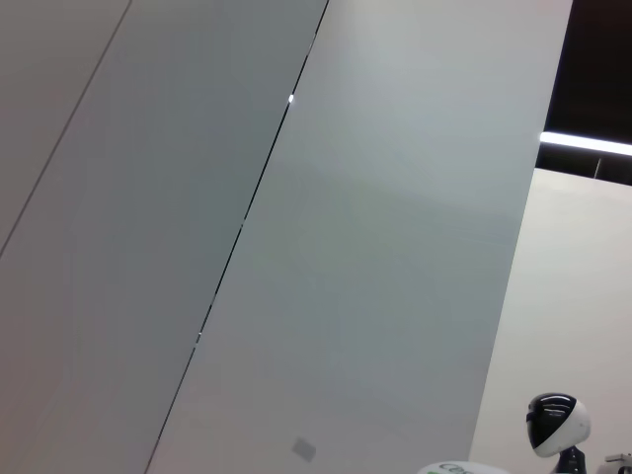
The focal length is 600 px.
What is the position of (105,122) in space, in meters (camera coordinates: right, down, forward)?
(-0.196, -0.113, 0.583)

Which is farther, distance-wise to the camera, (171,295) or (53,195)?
(171,295)

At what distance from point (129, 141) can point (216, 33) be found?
0.652ft

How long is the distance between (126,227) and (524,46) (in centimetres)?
67.7

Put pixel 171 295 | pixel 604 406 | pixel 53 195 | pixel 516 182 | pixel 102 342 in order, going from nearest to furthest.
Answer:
pixel 53 195
pixel 102 342
pixel 171 295
pixel 516 182
pixel 604 406

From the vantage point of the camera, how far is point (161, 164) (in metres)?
0.683

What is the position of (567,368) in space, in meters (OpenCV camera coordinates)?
(1.113, 0.557, 2.620)

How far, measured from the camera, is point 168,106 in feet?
2.202

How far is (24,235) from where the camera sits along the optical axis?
52.0 centimetres

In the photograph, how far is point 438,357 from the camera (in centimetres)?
79.6

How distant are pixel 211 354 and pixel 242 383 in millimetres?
63

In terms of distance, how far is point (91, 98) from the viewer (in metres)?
0.559

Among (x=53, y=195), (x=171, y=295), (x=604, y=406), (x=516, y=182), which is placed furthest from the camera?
(x=604, y=406)

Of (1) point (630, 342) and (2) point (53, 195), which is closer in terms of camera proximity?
(2) point (53, 195)

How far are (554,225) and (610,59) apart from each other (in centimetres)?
139.8

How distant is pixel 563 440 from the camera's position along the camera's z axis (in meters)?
1.847

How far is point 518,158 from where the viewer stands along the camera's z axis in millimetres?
882

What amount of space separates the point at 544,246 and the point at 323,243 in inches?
88.26

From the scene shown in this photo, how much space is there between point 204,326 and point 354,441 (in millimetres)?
263

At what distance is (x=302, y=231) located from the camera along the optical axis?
35.35 inches

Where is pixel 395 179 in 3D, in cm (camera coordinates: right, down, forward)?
(13.0, -9.2, 90.5)

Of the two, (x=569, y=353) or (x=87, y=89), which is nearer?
(x=87, y=89)

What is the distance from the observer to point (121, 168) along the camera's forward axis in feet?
2.036
